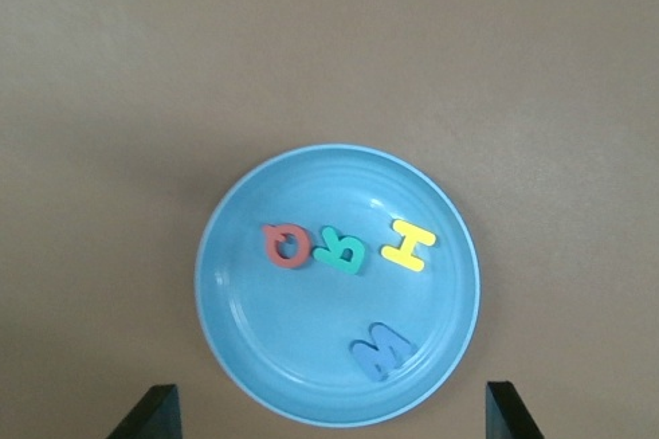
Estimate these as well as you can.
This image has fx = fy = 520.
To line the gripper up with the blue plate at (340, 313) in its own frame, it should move 0.7 cm left and 4.7 cm down.
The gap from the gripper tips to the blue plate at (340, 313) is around 21.5 cm.
